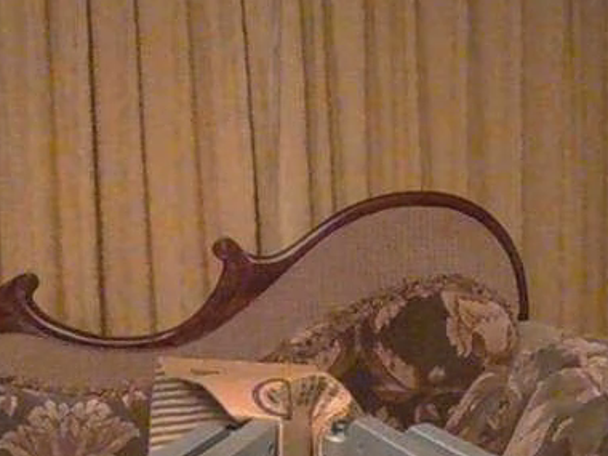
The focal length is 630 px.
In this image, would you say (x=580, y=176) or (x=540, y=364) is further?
(x=580, y=176)

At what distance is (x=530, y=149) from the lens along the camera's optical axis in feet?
7.454

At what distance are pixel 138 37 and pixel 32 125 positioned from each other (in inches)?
18.96

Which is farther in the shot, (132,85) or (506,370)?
(132,85)

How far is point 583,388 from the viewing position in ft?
3.170

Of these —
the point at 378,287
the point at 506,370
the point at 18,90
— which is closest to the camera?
the point at 506,370

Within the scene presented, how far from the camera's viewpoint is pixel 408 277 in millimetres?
1627

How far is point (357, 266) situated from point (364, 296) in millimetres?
90

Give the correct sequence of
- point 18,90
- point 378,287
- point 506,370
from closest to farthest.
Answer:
1. point 506,370
2. point 378,287
3. point 18,90

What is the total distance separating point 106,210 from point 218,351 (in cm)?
82.7

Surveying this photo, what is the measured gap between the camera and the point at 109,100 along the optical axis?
218.8 cm

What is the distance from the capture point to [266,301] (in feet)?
5.540

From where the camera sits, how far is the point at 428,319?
1433mm

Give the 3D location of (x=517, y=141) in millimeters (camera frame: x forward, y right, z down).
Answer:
(2266, 752, -301)

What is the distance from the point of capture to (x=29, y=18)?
2.168 metres

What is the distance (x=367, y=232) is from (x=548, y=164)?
0.944m

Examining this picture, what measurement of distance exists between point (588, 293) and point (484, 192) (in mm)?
547

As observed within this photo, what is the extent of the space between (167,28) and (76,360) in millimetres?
1201

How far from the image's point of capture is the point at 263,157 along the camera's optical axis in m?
2.221

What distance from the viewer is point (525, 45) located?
89.39 inches

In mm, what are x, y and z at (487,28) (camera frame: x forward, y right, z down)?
(2265, 639, -697)

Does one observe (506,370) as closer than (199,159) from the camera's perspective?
Yes

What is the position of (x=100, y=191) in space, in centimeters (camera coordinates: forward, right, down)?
(219.4, -72.1, -12.8)
